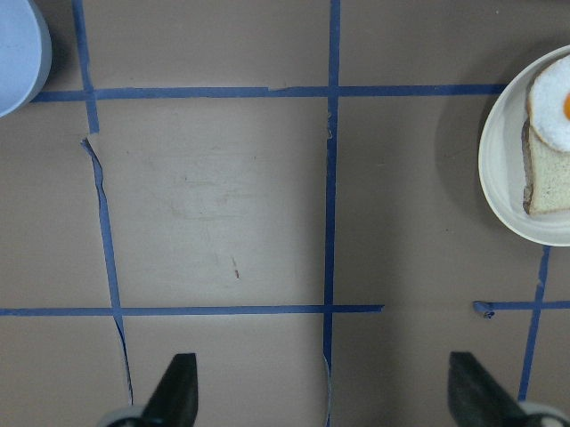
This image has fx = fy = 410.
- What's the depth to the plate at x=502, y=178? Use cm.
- The plate at x=502, y=178 has a depth from the camera of 42.0 centimetres.
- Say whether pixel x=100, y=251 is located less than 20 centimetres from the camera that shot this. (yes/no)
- no
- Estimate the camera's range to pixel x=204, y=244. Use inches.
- From the viewpoint of this photo, pixel x=204, y=244 is 17.6 inches away.
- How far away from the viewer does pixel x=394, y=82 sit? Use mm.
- The z-distance from the camera to pixel x=394, y=82 is 404 millimetres.
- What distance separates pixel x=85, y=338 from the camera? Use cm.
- Relative to the camera, pixel x=85, y=338 sits at a depth of 47.6 centimetres.
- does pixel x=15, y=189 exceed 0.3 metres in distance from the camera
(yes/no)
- yes
